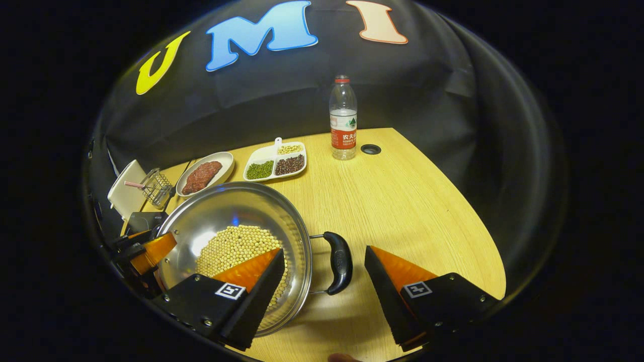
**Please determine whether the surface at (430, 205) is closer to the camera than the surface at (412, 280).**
no

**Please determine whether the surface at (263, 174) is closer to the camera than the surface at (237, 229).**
no

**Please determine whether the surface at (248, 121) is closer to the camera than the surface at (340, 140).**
no

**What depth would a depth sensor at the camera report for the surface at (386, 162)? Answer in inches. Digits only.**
14.1

